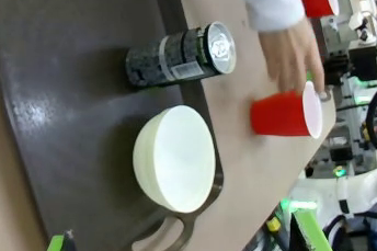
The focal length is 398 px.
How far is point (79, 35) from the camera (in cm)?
39.0
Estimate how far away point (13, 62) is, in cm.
32.4
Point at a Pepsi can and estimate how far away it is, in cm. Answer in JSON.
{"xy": [183, 55], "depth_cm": 37.5}
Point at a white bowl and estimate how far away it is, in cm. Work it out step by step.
Location: (176, 157)
Opposite edges: (174, 106), (174, 212)
Apparent size = 212 − 106 = 106 px
Actual size ≈ 10.7 cm
Distance from the camera = focal length × actual size / apparent size = 398 × 10.7 / 106 = 40.2 cm
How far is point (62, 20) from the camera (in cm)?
37.7
